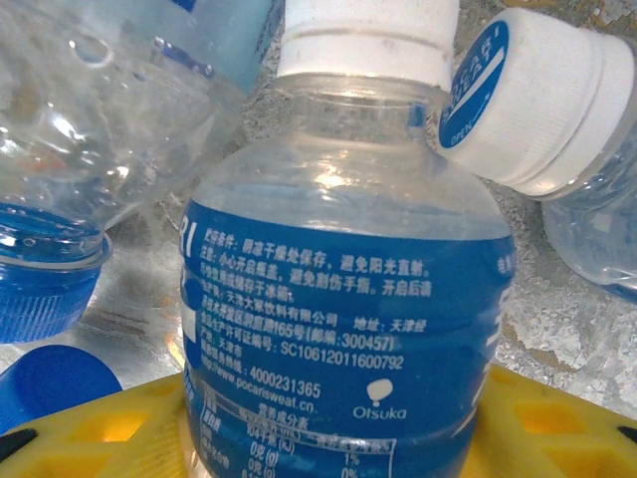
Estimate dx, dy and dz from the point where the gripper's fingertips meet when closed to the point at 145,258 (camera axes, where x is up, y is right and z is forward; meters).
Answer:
(0.030, -0.051, 0.019)

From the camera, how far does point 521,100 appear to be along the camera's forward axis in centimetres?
6.3

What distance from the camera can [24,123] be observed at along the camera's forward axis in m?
0.101

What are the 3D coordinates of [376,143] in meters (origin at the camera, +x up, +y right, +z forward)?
(0.016, 0.009, 0.063)

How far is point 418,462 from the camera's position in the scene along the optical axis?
0.058m

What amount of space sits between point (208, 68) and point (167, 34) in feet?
0.042

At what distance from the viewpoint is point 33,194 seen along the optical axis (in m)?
0.106

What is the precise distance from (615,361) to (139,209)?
0.159 meters

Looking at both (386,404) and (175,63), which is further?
(175,63)

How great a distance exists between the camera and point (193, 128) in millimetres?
104

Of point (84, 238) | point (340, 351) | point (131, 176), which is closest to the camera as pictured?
point (340, 351)

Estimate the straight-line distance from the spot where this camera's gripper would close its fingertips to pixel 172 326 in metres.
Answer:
0.052

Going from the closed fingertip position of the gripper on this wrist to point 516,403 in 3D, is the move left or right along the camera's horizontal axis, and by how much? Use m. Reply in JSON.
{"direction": "right", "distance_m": 0.035}

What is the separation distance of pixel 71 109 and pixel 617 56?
121 millimetres

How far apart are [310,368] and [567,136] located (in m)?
0.056

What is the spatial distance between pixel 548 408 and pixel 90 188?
0.393 feet

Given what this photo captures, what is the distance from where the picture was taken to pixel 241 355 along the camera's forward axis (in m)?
0.058

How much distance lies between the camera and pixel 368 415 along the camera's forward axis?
55 millimetres

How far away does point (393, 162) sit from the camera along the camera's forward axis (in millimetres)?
62

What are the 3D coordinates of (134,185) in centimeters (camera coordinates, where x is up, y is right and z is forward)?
(1.5, -5.1, 10.7)

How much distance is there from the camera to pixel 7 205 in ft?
0.244

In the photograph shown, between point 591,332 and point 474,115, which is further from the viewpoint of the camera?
point 591,332

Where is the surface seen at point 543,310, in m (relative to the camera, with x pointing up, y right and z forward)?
(-0.023, 0.071, 0.123)

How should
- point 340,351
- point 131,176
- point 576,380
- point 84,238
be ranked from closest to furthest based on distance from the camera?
point 340,351 → point 84,238 → point 131,176 → point 576,380

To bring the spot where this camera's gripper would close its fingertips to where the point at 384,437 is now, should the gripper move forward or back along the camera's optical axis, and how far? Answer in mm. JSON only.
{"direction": "back", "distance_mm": 37}

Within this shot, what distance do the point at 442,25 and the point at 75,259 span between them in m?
0.083

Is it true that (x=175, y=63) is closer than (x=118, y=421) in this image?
No
